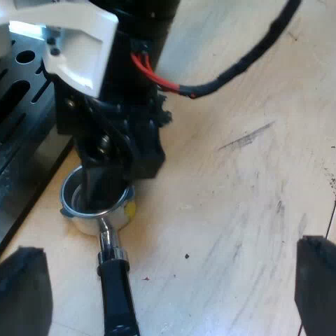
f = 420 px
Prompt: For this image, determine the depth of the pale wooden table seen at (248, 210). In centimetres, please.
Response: ~37.9cm

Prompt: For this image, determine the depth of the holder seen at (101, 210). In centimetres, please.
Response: ~33.3cm

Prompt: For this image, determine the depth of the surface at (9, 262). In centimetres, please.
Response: ~10.2cm

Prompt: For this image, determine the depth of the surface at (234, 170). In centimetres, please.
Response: ~40.3cm

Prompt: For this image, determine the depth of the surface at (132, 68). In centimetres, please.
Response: ~24.8cm

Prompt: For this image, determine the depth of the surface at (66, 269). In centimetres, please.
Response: ~35.5cm

